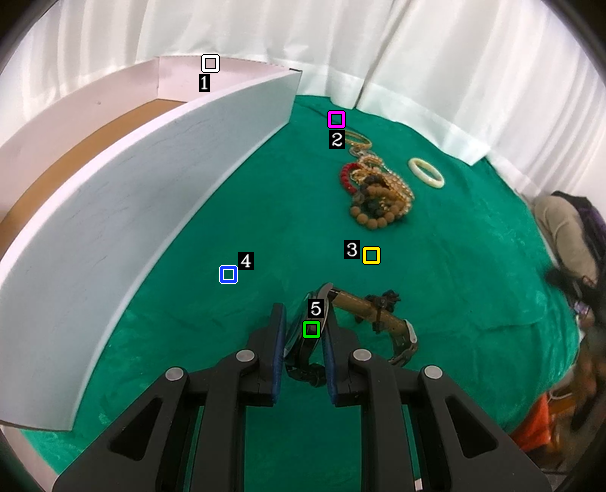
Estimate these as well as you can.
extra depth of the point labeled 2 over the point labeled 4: 26.1 centimetres
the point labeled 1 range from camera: 26.1 centimetres
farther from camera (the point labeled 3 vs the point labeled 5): the point labeled 3
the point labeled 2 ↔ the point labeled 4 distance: 42.0 centimetres
